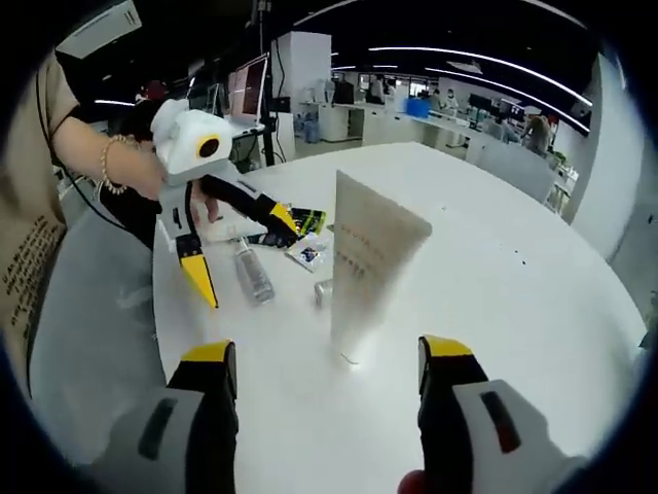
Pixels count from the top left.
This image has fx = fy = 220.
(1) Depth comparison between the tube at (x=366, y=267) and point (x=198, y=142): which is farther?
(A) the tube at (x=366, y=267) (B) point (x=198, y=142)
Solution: B
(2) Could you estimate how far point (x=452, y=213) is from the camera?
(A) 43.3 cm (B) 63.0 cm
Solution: A
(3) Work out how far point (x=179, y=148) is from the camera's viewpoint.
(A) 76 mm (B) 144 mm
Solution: B
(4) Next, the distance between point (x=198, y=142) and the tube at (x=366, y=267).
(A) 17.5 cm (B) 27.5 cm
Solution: A
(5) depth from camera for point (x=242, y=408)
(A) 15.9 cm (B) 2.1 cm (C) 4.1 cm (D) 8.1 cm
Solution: A
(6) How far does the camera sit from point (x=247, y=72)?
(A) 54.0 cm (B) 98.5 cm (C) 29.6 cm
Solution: A
